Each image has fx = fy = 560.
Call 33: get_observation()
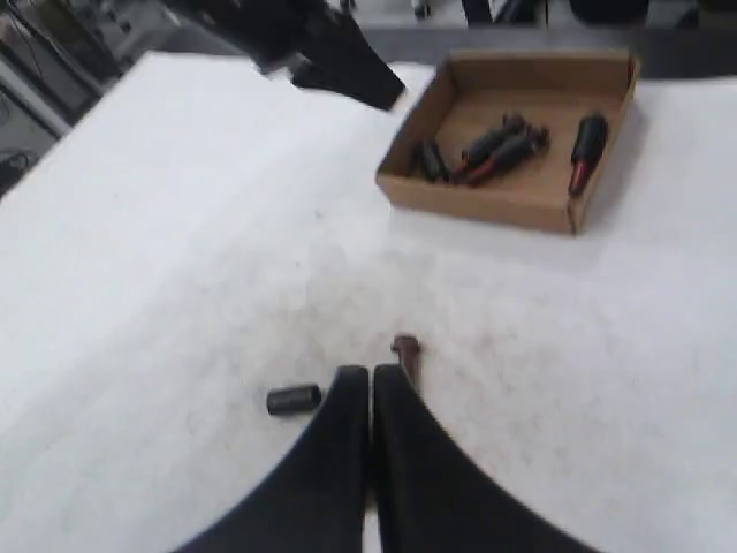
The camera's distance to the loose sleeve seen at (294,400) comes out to 14.9 in.
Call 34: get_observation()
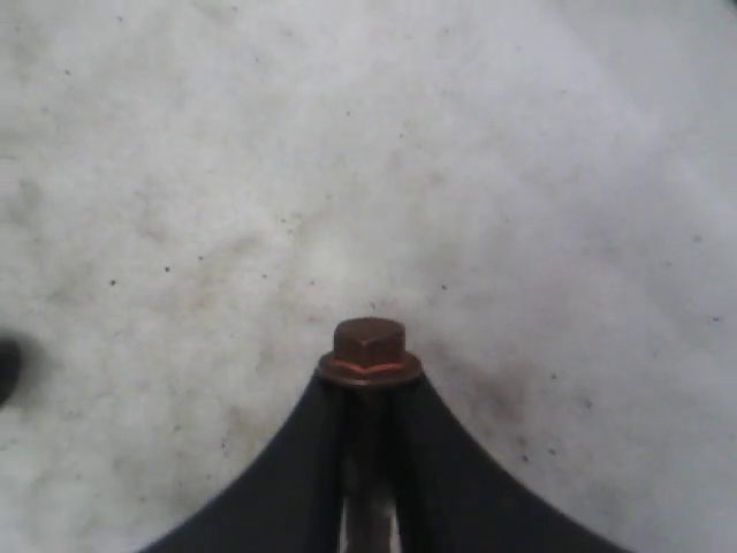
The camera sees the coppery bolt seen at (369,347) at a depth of 4.2 in.
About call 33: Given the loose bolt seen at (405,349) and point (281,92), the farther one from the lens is point (281,92).
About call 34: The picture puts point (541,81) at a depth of 5.0 in.
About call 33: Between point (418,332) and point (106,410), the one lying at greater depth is point (106,410).
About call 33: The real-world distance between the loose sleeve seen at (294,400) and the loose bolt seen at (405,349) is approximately 3.3 in.
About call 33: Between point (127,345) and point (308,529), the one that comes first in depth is point (308,529).
